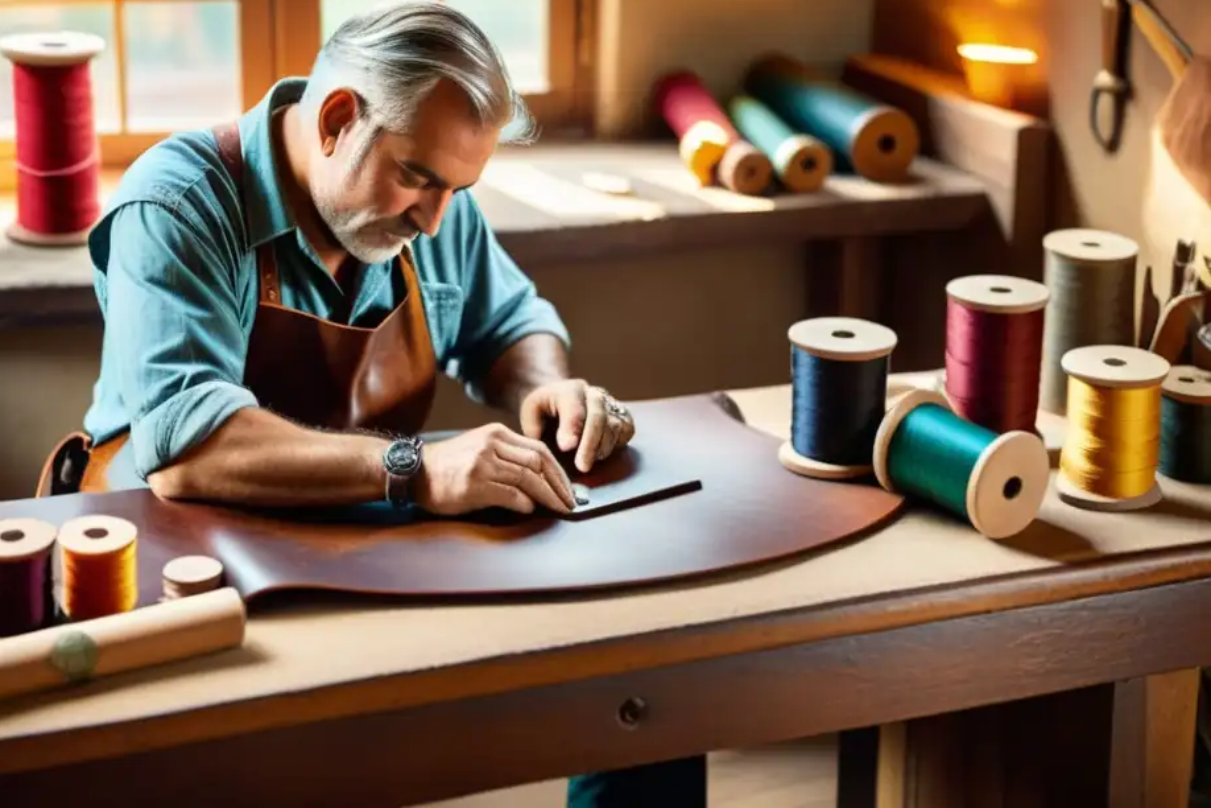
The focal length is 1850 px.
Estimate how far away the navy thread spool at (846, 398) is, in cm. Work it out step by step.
Endpoints: (838, 316), (838, 478)
Physical span ≈ 25.0 cm
Span in the image = 478 − 316 = 162 px
Depth = focal length × physical span / span in the image = 1850 × 25.0 / 162 = 285.5 cm
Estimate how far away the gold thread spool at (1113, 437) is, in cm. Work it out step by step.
Endpoints: (1117, 345), (1108, 510)
Physical span ≈ 25.2 cm
Span in the image = √((1117 − 1108)² + (510 − 345)²) = 165 px
Depth = focal length × physical span / span in the image = 1850 × 25.2 / 165 = 282.5 cm
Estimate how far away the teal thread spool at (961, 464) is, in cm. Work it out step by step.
Endpoints: (878, 428), (1044, 499)
Physical span ≈ 26.5 cm
Span in the image = √((1044 − 878)² + (499 − 428)²) = 181 px
Depth = focal length × physical span / span in the image = 1850 × 26.5 / 181 = 270.9 cm
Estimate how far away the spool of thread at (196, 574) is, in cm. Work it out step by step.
Endpoints: (162, 580), (223, 570)
Physical span ≈ 8.3 cm
Span in the image = √((223 − 162)² + (580 − 570)²) = 62 px
Depth = focal length × physical span / span in the image = 1850 × 8.3 / 62 = 247.7 cm
